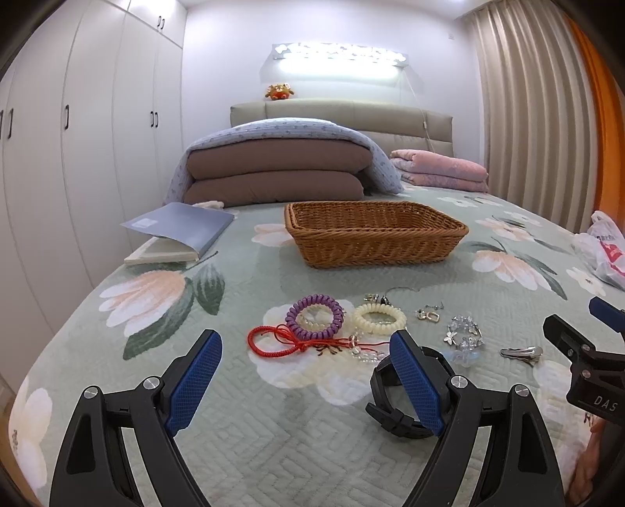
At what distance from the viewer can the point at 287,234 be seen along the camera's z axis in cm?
48.1

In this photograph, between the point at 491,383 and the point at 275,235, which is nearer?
the point at 491,383

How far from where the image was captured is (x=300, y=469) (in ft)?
0.367

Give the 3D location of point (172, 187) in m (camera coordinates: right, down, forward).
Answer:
(-0.482, -0.281, 0.728)

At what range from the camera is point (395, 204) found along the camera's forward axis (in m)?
0.468

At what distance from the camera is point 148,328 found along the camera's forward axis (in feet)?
0.749

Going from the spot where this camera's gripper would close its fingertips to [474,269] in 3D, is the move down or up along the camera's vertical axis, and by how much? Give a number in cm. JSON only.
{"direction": "up", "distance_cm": 3.1}

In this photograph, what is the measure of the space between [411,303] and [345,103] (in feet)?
6.103

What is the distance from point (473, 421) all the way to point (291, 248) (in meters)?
0.383

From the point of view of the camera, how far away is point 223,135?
67.3cm

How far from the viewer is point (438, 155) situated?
1.236 m

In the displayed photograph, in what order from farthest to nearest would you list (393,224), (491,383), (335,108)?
(335,108), (393,224), (491,383)

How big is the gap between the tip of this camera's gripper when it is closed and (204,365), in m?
0.060

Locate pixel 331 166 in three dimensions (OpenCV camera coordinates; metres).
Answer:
(0.080, -0.341, 0.766)

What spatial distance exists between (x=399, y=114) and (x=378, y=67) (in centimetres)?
54.8

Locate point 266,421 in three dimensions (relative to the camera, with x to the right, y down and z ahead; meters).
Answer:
(-0.030, 0.110, 0.145)

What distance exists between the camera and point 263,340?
0.724 feet

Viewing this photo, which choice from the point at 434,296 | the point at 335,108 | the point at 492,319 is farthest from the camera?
the point at 335,108

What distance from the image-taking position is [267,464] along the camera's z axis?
114 mm

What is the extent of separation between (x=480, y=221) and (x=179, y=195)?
1000 mm

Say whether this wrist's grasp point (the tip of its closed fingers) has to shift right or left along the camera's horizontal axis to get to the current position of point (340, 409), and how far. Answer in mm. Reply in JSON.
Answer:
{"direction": "right", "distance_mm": 24}

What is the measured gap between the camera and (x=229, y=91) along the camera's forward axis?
159.4 centimetres

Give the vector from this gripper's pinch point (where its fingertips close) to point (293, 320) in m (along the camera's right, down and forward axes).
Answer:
(-0.013, 0.017, 0.098)

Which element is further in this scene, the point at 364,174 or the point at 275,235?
the point at 364,174

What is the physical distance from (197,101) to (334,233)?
218.8 centimetres

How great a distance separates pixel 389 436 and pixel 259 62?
2368 mm

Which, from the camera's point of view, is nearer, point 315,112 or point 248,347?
point 248,347
